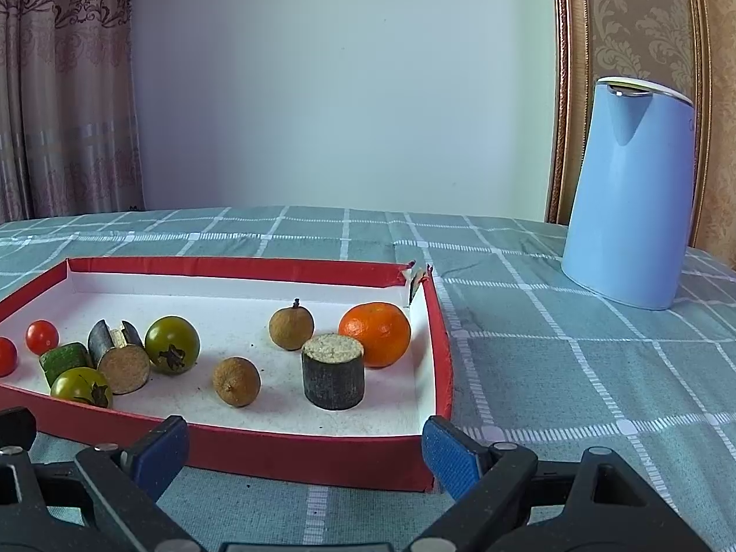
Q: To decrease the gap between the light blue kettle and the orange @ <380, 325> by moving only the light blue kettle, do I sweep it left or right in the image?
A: left
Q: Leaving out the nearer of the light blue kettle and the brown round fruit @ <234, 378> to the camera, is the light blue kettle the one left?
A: yes
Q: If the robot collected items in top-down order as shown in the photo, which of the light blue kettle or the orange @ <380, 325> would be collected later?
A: the orange
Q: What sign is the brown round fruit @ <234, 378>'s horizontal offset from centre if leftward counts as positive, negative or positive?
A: positive
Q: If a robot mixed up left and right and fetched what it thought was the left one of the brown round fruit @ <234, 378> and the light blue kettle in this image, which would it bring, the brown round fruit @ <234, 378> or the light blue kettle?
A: the light blue kettle
